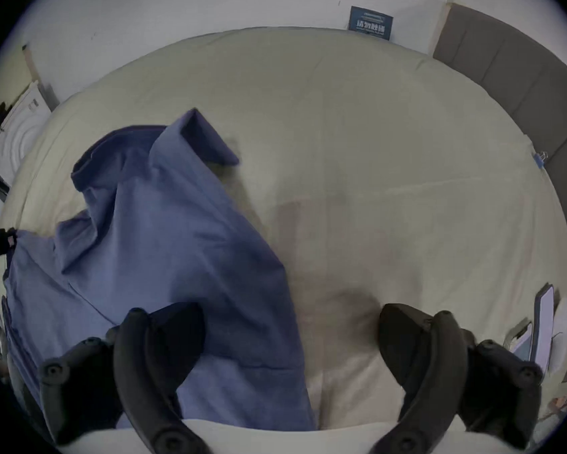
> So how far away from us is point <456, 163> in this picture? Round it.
13 centimetres
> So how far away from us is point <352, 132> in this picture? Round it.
14 centimetres
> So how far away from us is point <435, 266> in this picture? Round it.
10 centimetres
